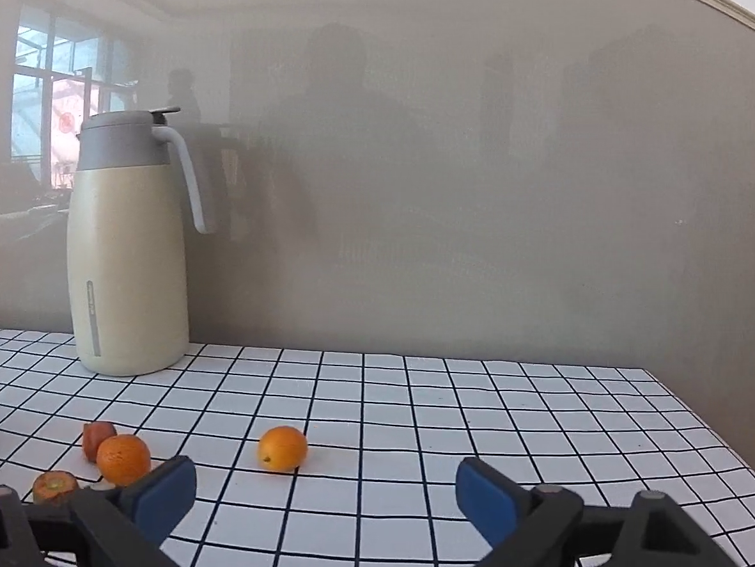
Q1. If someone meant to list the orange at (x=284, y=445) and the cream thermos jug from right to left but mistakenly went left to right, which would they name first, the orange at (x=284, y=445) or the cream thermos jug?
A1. The cream thermos jug.

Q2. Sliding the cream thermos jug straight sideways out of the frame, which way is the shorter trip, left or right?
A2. Left.

